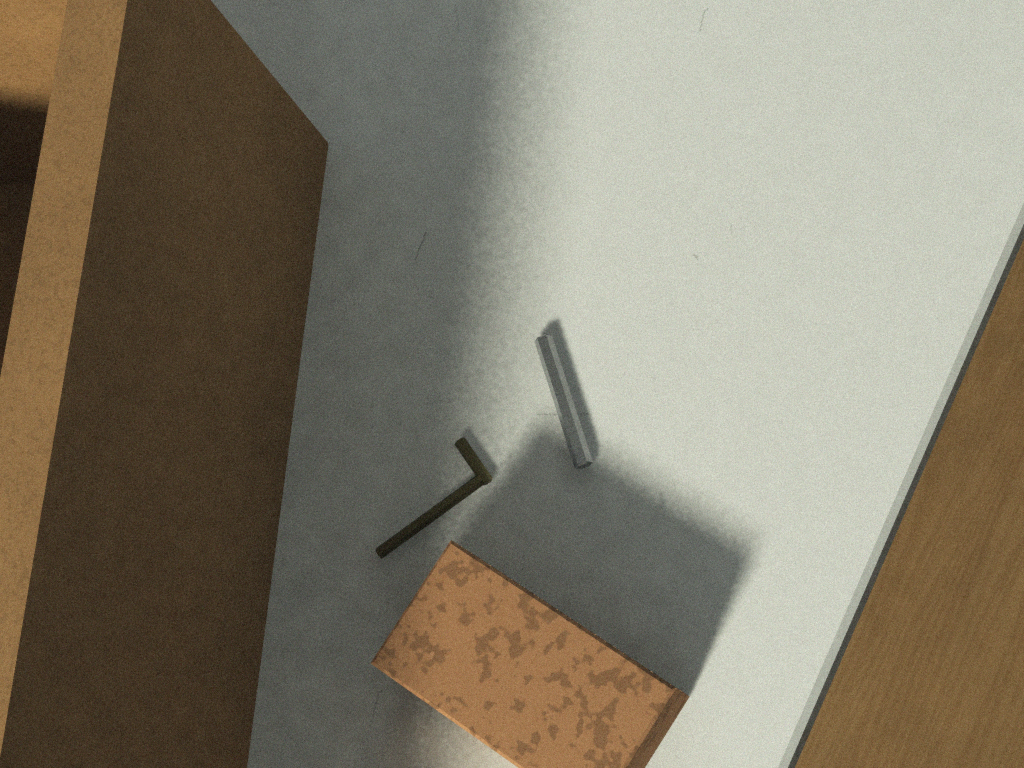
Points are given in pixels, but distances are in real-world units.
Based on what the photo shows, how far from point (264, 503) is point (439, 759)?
0.080m

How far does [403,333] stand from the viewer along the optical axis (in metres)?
0.426

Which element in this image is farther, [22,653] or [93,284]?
[93,284]

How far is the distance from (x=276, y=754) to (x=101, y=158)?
16.5cm

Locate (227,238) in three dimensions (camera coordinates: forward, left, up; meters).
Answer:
(0.382, 0.069, 0.035)

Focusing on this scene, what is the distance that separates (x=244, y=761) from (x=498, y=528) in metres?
0.088

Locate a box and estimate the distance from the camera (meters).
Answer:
(524, 672), 0.366 meters

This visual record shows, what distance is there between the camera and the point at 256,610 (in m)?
0.407

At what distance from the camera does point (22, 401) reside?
310mm

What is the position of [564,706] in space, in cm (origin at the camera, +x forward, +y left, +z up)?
(36.2, -1.2, -7.4)

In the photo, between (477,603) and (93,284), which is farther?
(477,603)

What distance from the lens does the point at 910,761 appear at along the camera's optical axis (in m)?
1.181

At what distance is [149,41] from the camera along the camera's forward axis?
339mm

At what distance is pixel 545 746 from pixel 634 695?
24mm

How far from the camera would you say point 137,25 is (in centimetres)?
33.4

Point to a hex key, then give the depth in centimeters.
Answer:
[443,504], 40.8 centimeters

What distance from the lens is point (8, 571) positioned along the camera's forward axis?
0.301 metres

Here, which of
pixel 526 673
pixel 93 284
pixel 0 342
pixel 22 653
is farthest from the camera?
pixel 0 342

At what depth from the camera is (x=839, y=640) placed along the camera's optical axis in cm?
38.1
